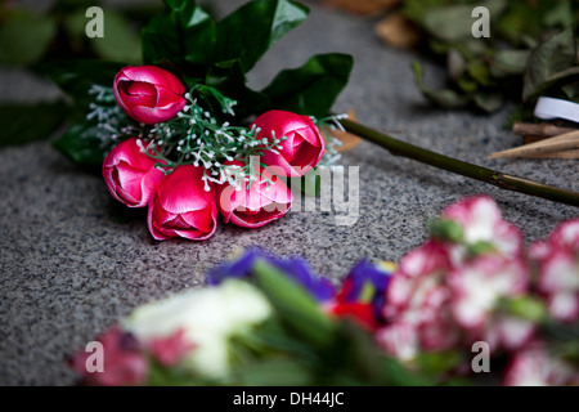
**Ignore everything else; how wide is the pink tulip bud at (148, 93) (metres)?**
0.035m

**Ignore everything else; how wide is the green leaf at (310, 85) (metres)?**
0.036m

